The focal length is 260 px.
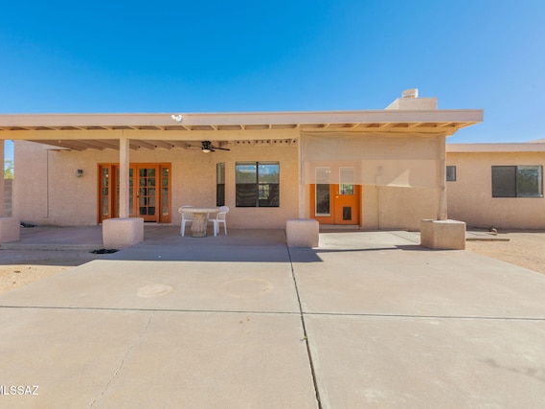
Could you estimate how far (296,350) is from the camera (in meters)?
2.08

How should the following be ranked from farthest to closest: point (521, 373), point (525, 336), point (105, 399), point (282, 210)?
point (282, 210) → point (525, 336) → point (521, 373) → point (105, 399)

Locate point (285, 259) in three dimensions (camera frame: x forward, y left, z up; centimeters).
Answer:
(500, -25, -105)

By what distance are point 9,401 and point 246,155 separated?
8199 millimetres

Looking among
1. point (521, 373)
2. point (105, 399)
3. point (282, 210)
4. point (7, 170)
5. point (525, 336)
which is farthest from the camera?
point (7, 170)

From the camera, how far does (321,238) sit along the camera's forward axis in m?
7.36

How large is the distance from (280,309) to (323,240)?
4328 millimetres

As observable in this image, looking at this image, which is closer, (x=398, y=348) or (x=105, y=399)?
(x=105, y=399)

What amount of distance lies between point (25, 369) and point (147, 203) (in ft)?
27.9

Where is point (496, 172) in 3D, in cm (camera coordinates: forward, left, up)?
(982, -815, 115)

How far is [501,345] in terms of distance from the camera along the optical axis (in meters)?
2.21

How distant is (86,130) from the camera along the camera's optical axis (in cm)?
640

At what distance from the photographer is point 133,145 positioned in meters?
8.60

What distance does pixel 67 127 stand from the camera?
6.32m

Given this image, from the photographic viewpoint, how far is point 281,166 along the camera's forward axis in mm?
9154

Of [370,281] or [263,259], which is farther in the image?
[263,259]

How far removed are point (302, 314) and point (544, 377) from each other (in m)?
1.77

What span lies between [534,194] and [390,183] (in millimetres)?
7514

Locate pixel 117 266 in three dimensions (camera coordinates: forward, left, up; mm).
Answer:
(4335, 2668, -1068)

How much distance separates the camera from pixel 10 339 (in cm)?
212

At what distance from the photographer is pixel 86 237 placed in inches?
284

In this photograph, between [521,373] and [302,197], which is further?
[302,197]

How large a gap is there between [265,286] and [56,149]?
33.8ft
